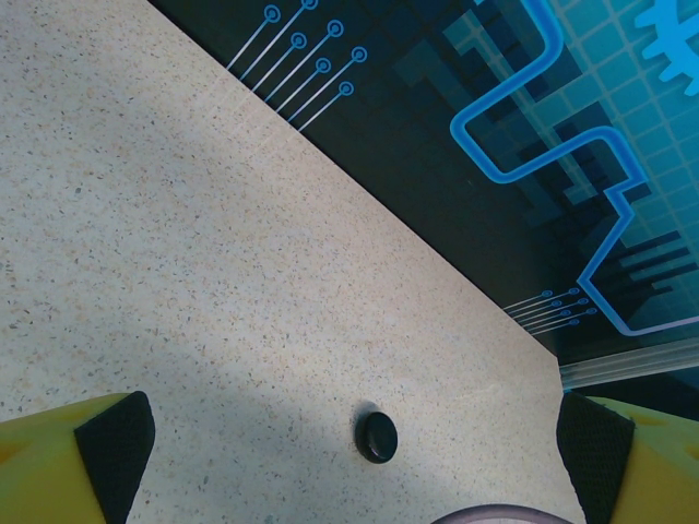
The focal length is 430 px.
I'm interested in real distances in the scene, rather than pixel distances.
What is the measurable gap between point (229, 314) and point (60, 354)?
13.0cm

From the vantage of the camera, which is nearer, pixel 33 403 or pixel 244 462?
pixel 33 403

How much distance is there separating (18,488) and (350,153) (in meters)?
0.54

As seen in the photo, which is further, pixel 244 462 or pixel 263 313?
pixel 263 313

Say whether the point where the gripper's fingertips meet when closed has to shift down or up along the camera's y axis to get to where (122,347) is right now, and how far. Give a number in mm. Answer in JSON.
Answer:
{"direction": "down", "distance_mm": 27}

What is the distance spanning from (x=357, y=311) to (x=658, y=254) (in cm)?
48.6

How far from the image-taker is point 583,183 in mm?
561

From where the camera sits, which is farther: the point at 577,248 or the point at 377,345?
the point at 577,248

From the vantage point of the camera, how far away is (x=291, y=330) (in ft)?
1.36

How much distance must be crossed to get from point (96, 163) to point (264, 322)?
19.2 centimetres

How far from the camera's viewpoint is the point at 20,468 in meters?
0.07

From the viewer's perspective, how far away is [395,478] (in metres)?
0.44

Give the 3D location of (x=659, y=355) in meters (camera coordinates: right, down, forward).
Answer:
(0.597, 0.181, 0.811)

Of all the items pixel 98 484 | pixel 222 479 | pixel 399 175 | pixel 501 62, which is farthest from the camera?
pixel 399 175

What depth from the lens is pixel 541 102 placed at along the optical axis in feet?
1.58

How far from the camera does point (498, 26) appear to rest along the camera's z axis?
1.405ft

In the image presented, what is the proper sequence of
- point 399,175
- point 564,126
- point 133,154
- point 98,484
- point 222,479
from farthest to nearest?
1. point 399,175
2. point 564,126
3. point 133,154
4. point 222,479
5. point 98,484

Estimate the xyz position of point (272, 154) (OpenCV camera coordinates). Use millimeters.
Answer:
(-89, -123, 491)

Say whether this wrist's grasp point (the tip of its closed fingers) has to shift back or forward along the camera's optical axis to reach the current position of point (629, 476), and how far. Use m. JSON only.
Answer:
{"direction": "back", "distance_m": 0.022}

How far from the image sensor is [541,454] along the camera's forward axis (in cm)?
68.9

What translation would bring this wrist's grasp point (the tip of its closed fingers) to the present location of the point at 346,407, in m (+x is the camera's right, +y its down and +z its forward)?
(-0.004, 0.113, 0.334)

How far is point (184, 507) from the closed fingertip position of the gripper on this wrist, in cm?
26.3

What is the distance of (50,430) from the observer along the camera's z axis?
0.244 feet

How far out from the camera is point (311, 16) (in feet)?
1.45

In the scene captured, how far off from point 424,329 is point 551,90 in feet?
1.08

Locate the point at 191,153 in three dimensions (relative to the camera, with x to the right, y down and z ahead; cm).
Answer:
(-15.2, -10.4, 40.8)

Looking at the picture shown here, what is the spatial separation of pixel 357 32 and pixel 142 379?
392 mm
